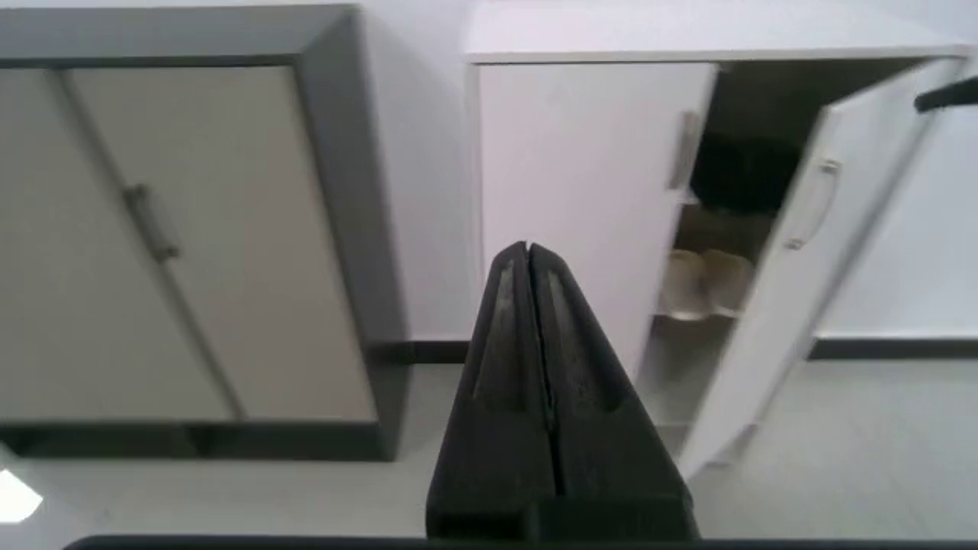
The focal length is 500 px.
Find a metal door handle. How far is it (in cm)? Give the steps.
Pixel: (691, 116)
Opposite edges: (679, 187), (693, 112)
Apparent size = sqrt((693 - 679)^2 + (187 - 112)^2) = 76 px
Physical size: about 9.4 cm
Distance = focal length * physical size / apparent size = 500 * 9.4 / 76 = 61.8 cm
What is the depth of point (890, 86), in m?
0.543
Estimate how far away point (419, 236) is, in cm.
105.4
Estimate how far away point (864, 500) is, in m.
1.013
